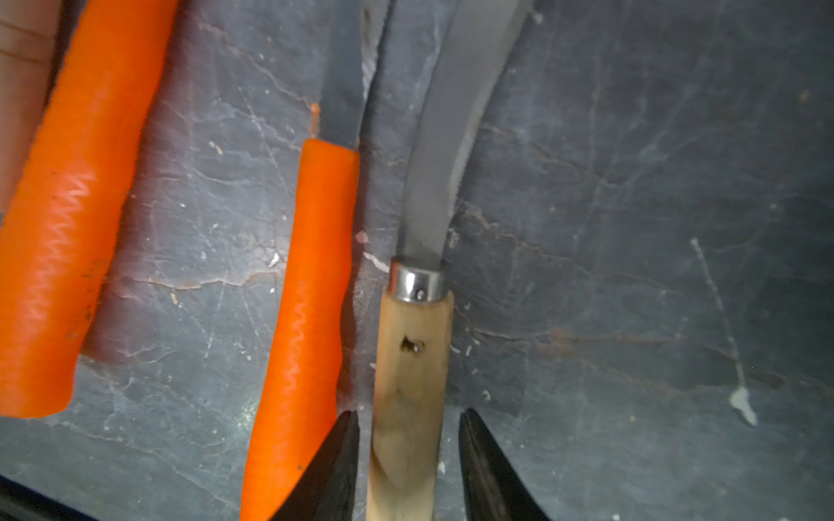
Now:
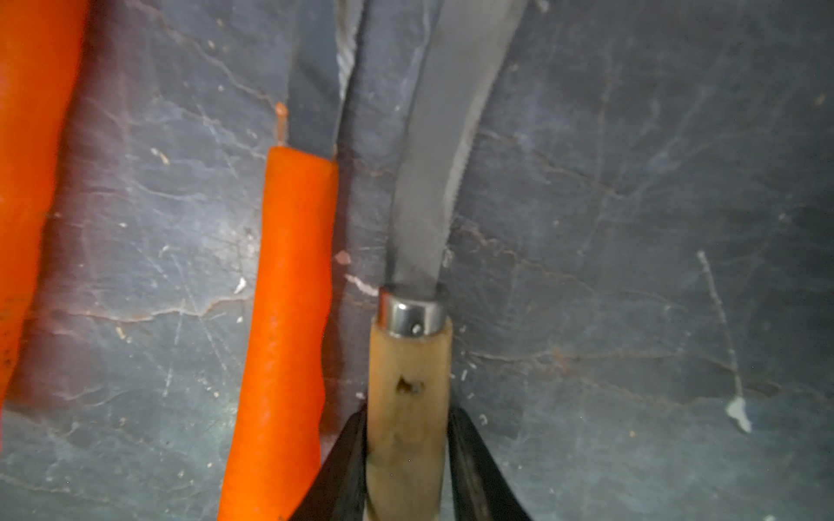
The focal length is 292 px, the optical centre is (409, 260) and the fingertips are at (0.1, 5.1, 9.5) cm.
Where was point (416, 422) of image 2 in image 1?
[417, 380]
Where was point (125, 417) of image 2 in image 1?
[172, 375]
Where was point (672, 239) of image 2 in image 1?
[665, 226]
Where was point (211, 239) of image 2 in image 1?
[252, 219]
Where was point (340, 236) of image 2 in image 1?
[360, 217]
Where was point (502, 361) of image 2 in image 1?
[504, 338]
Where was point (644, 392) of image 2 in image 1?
[643, 376]
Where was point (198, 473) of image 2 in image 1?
[229, 431]
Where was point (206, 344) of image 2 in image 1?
[243, 311]
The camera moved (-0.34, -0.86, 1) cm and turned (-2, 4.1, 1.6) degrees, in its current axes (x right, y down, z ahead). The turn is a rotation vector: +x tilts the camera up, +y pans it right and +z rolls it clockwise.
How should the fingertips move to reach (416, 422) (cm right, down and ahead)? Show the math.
In image 1: (417, 380)
Lens distortion: small
With the camera's turn undone = (417, 380) rotated by (2, -4.1, -1.6) degrees = (399, 368)
Shift in y = 368 - 422 = -54 px
Pixels from centre = 368 - 260 = 108 px
Depth = (focal length · move down - pixels from centre · move ahead) / shift = (292 · (-0.86) - 108 · 1) / (-54) = (-251.12 - 108) / (-54) = -359.12 / (-54) = 6.7 cm
Right of the camera ≈ 0.2 cm
Down from the camera ≈ 3.5 cm
Offset = (right, down, depth) - fingertips = (0.2, 3.5, 6.7) - (0.1, 5.1, 9.5) = (0.1, -1.6, -2.8) cm
Would the fingertips close on that exact spot? no
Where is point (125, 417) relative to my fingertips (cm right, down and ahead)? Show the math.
In image 1: (172, 375)
Lens distortion: small
With the camera's turn undone = (172, 375) rotated by (2, -4.1, -1.6) degrees = (142, 377)
Shift in y = 377 - 417 = -40 px
Pixels from centre = 377 - 260 = 117 px
Depth = (focal length · move down - pixels from centre · move ahead) / shift = (292 · (-0.86) - 117 · 1) / (-40) = (-251.12 - 117) / (-40) = -368.12 / (-40) = 9.2 cm
Right of the camera ≈ -9.0 cm
Down from the camera ≈ 4.6 cm
Offset = (right, down, depth) - fingertips = (-9.0, 4.6, 9.2) - (0.1, 5.1, 9.5) = (-9.1, -0.5, -0.3) cm
Would the fingertips close on that exact spot? no
